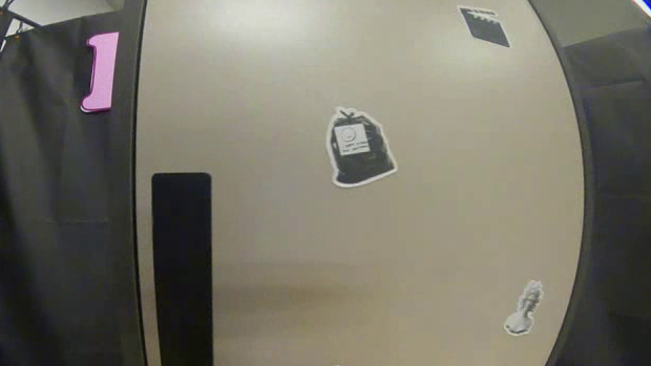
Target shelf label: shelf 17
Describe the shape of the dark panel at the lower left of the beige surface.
It is a tall, narrow vertical rectangle with slightly rounded top corners.
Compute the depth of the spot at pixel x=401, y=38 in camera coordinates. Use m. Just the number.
0.220
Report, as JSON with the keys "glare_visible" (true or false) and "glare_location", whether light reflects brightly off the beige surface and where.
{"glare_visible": true, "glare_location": "near the top"}
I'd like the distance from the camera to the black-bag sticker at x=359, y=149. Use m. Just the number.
0.206
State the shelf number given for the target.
The target is shelf 17.
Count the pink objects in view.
Just one.
